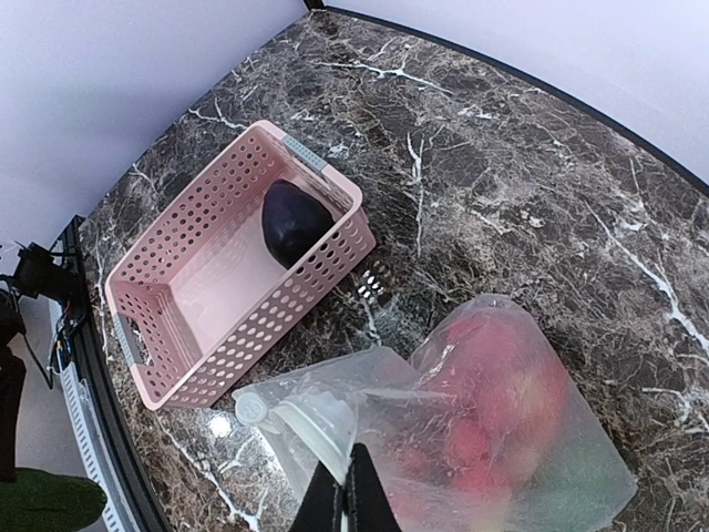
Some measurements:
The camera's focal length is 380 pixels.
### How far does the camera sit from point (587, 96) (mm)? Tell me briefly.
From where the picture was taken, point (587, 96) is about 372 mm away.

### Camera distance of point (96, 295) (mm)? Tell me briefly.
Seen from the camera, point (96, 295) lies at a depth of 556 mm.

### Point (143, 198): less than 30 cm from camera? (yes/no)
No

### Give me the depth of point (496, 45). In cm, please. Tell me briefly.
Looking through the camera, point (496, 45) is about 44.8 cm away.

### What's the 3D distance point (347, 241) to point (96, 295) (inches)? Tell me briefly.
The direct distance between point (347, 241) and point (96, 295) works out to 18.8 in.

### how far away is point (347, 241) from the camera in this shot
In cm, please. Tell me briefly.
The estimated depth of point (347, 241) from the camera is 35.3 cm.

